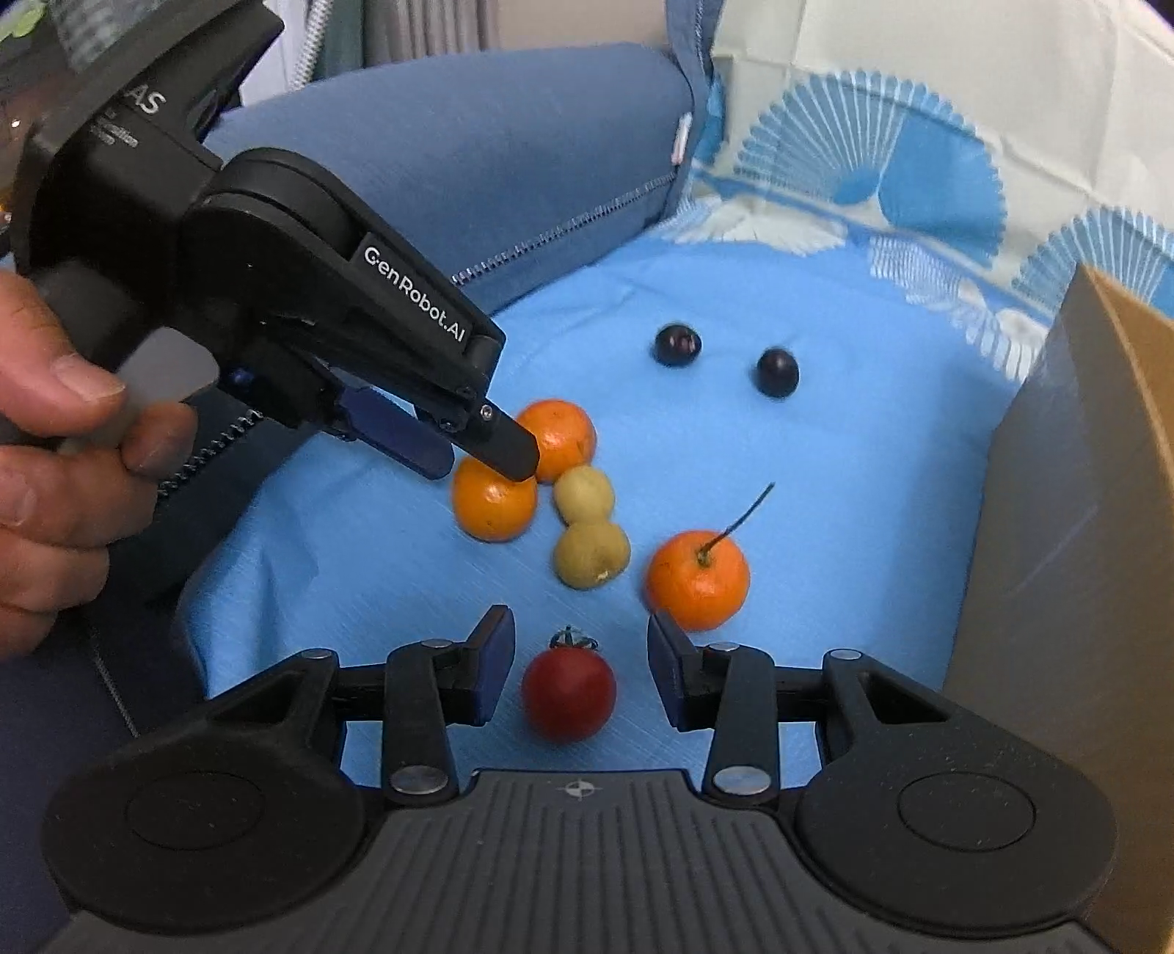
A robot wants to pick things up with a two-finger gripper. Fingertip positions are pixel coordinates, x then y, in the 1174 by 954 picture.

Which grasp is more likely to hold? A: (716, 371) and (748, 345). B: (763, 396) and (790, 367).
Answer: B

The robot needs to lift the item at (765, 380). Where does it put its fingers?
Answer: [[721, 380], [825, 379]]

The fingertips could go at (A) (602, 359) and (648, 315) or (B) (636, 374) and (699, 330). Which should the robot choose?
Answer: B

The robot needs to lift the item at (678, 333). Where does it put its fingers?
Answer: [[629, 363], [721, 344]]

